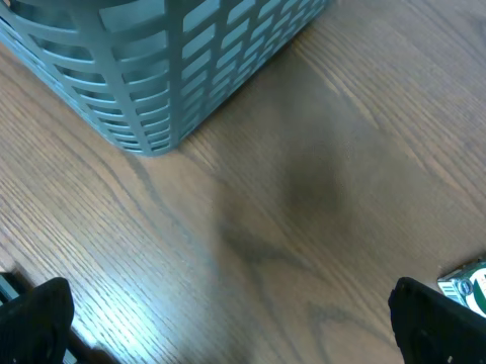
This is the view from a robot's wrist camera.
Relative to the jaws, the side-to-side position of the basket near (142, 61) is four centimetres left.
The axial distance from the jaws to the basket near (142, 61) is eleven centimetres.
